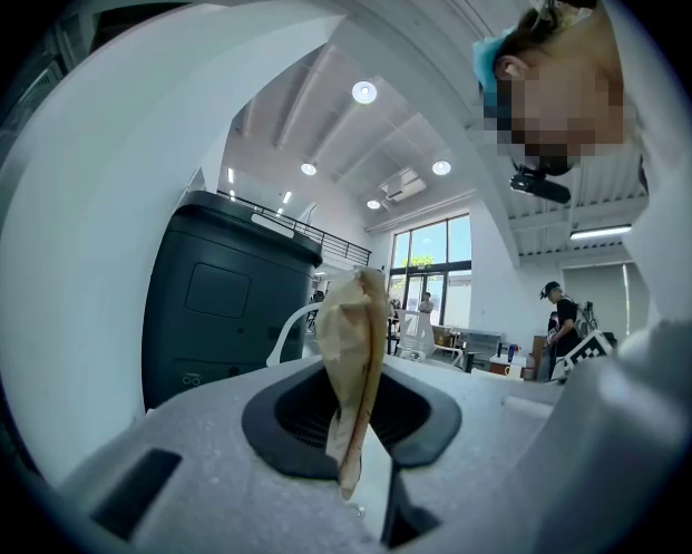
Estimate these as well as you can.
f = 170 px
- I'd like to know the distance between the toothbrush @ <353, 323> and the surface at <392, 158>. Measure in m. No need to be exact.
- Just about 5.78 m.
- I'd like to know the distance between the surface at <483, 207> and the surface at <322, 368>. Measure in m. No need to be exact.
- Just about 5.86 m.
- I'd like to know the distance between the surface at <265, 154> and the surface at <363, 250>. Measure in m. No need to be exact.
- Just about 5.07 m.
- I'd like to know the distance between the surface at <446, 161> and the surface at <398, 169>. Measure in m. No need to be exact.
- Just about 1.53 m.
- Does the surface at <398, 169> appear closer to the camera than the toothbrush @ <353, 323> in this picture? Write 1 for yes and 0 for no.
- 0
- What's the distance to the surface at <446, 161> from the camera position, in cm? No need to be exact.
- 362 cm or so.
